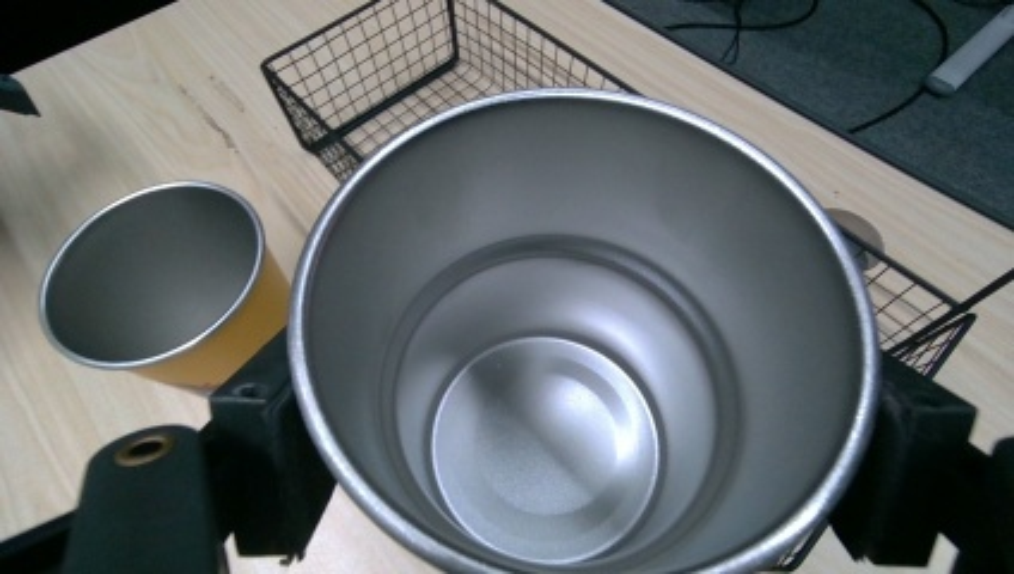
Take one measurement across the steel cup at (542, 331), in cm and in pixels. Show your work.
True size: about 6.4 cm
Edge pixels: (288, 331), (874, 331)
Size in pixels = 874 - 288 = 586 px
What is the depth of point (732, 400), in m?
0.08
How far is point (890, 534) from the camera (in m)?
0.06
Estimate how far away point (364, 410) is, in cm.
7.3
